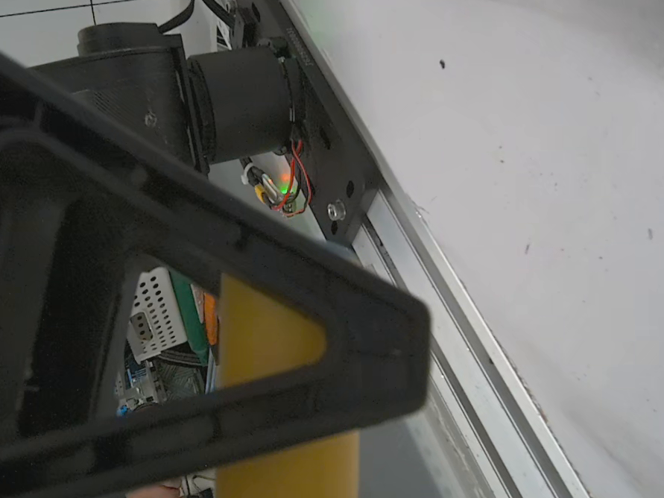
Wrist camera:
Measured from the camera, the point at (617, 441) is 182 mm away.
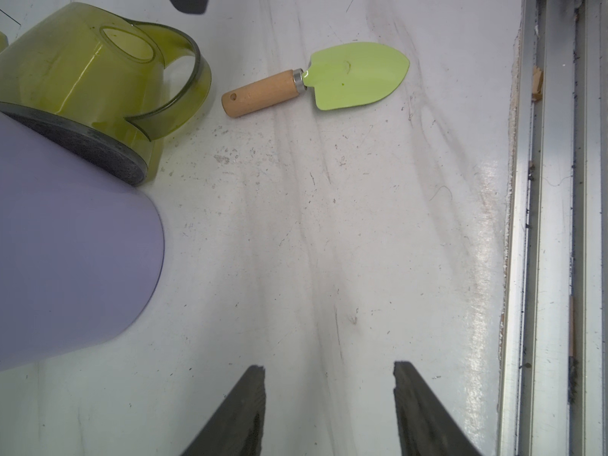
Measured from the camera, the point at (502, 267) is 188 mm away.
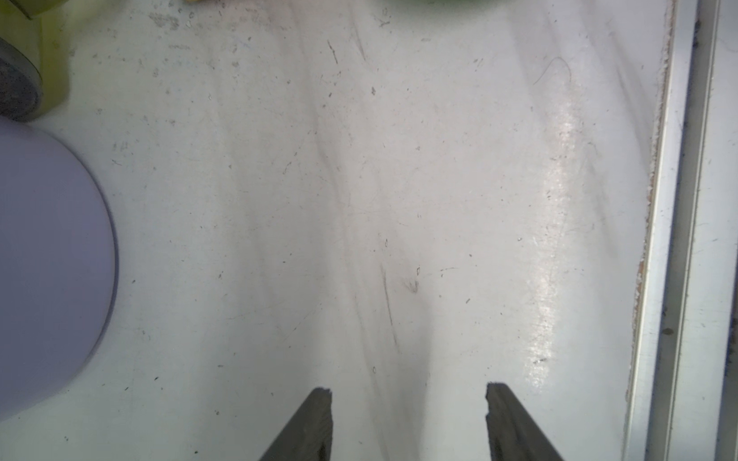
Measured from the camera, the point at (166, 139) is 179 mm away.
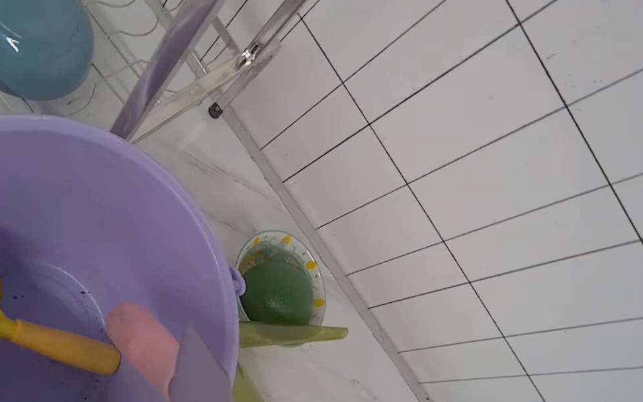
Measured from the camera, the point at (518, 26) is 438 mm away.
